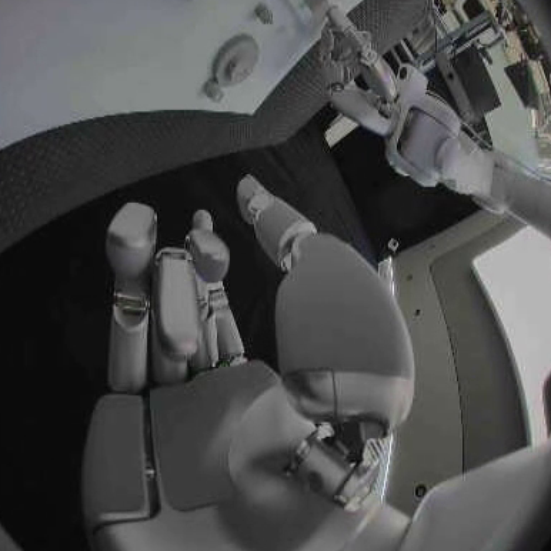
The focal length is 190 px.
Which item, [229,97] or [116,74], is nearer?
[116,74]

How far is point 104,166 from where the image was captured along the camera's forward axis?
15.5 cm

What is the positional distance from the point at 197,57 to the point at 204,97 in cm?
6.7

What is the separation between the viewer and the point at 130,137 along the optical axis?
0.156 metres

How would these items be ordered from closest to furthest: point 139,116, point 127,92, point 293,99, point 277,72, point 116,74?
1. point 116,74
2. point 127,92
3. point 139,116
4. point 277,72
5. point 293,99

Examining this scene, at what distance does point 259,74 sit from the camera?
22.6cm

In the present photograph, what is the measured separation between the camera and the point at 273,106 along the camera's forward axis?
1.204ft

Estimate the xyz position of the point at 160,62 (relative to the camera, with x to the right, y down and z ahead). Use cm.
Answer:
(-9.7, -15.1, 10.5)

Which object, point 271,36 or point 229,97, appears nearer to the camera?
point 271,36

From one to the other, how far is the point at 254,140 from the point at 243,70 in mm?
345

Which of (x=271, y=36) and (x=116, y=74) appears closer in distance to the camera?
(x=116, y=74)

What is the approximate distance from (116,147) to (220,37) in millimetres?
154

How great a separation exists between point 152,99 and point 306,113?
1.880ft

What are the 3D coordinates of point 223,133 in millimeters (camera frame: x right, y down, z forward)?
(-99, -228, 330)

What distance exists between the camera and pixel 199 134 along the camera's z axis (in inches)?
10.71

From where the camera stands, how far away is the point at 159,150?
0.223m

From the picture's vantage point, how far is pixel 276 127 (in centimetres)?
50.9

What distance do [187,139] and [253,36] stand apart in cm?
16.7

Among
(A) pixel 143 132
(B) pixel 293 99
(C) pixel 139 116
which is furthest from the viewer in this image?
(B) pixel 293 99

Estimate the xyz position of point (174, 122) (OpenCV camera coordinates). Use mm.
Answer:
(-130, -164, 197)

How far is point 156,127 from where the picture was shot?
0.179 metres

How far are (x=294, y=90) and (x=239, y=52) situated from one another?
268 mm

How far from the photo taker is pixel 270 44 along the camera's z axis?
6.99 inches
